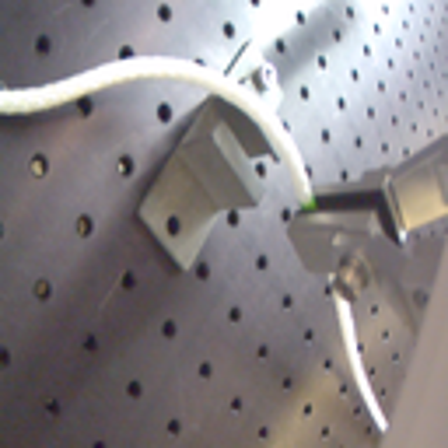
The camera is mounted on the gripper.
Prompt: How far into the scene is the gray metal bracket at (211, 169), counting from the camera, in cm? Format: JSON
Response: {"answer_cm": 14.5}

